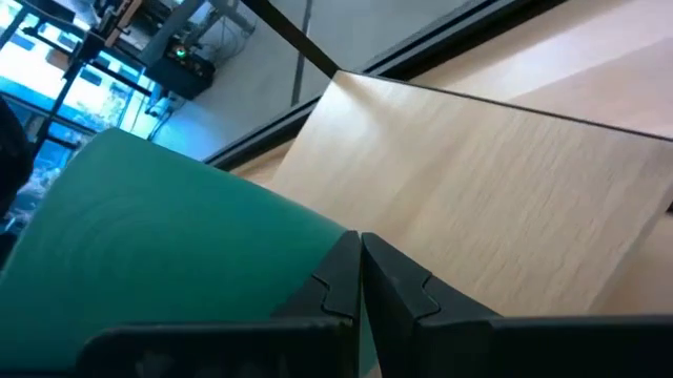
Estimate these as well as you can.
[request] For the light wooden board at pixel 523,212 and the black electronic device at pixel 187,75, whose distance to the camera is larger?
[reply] the black electronic device
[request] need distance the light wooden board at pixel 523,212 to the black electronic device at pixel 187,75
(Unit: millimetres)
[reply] 3592 millimetres
